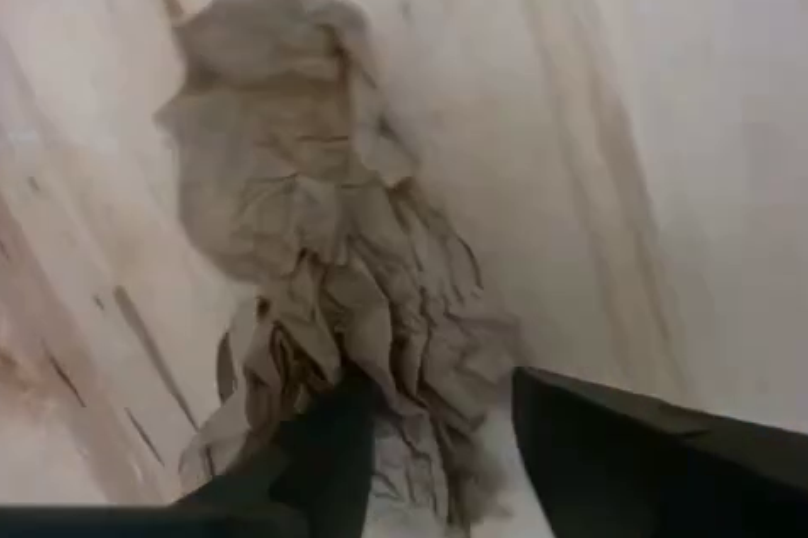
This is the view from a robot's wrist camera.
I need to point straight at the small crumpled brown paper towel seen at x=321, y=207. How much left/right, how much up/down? left 23mm; up 35mm
